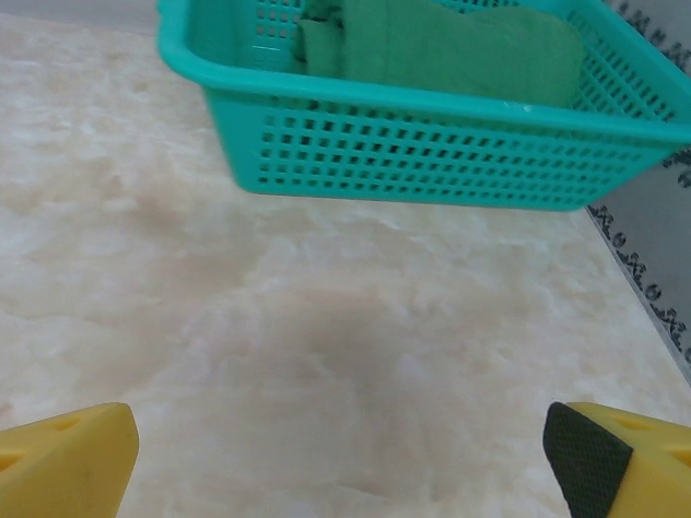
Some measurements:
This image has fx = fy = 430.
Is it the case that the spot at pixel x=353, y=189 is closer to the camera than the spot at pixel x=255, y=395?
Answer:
No
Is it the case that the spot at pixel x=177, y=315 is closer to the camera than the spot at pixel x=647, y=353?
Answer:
Yes
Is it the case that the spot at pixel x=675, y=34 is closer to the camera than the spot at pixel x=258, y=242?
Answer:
No
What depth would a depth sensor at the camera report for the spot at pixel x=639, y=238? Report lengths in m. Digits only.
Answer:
0.391
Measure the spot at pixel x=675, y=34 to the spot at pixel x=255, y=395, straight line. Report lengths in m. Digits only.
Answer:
0.446
